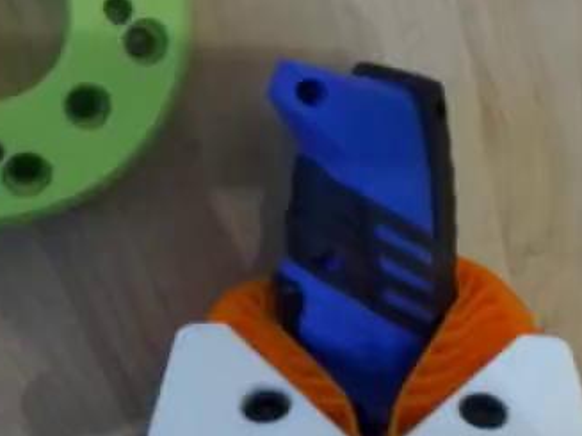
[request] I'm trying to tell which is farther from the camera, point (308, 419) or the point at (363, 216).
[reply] point at (363, 216)
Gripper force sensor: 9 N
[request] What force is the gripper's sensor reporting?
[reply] 9 N
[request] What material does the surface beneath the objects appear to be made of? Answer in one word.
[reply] Wood
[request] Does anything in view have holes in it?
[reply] Yes, several of the things in view have holes in them.
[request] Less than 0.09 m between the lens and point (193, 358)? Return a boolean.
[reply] False
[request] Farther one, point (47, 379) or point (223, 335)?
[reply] point (47, 379)
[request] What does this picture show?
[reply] A gripper with orange and white fingers is around a blue and black tool above a wooden surface, with a curved green part with holes nearby.
